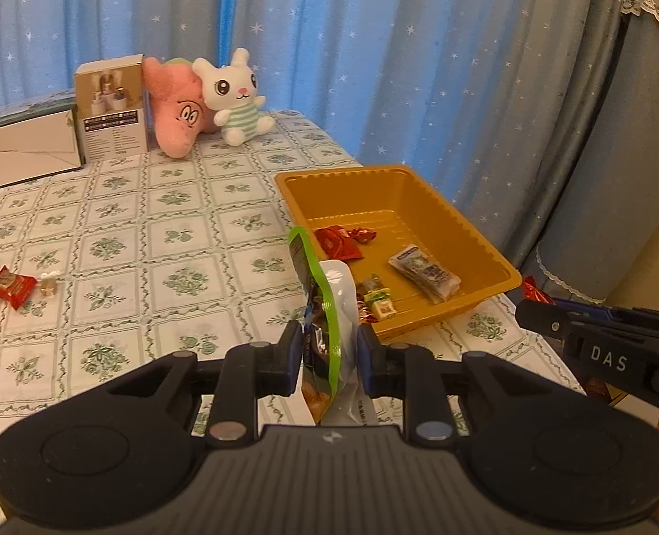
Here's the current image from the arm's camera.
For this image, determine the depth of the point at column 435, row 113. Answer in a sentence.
The point at column 435, row 113 sits 96.4 cm from the camera.

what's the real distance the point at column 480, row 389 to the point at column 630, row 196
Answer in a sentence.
Measured in 3D, the distance from the point at column 480, row 389 to the point at column 630, row 196 is 116.6 cm.

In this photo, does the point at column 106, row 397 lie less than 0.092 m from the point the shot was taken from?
Yep

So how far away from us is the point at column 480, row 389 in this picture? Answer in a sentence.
The distance between the lens and the point at column 480, row 389 is 7.8 cm.

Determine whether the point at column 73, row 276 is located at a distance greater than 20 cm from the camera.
Yep

